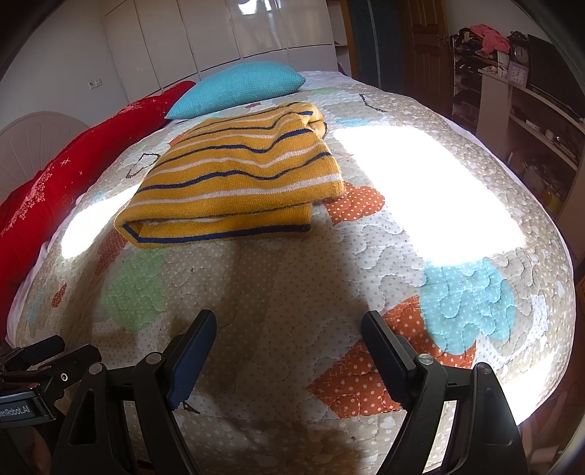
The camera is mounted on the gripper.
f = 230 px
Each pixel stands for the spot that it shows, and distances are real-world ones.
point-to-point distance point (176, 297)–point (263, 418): 0.109 meters
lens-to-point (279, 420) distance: 0.099 meters
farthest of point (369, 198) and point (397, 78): point (397, 78)
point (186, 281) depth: 0.165 meters
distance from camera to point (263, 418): 0.101 meters
